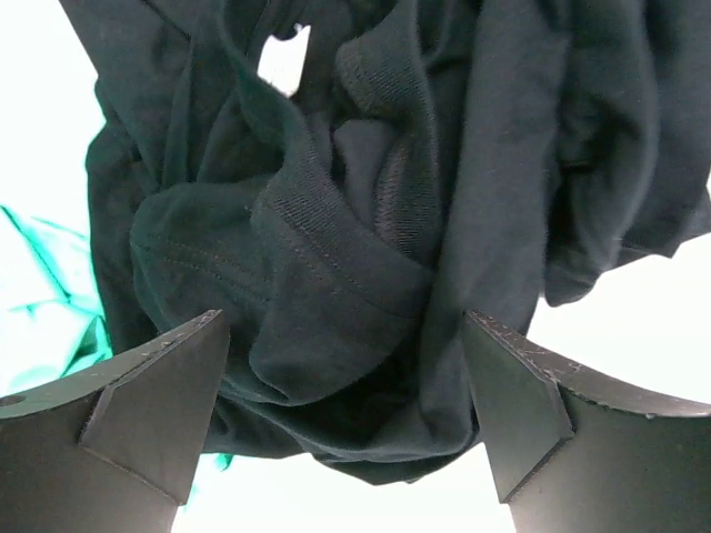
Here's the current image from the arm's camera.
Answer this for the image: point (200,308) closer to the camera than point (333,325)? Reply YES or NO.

NO.

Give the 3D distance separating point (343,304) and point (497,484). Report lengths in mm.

About 69 mm.

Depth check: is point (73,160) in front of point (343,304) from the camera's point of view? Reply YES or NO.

NO.

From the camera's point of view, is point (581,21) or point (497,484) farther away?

Point (581,21).

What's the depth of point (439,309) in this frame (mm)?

About 147 mm.

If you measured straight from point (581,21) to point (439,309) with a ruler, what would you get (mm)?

About 101 mm.

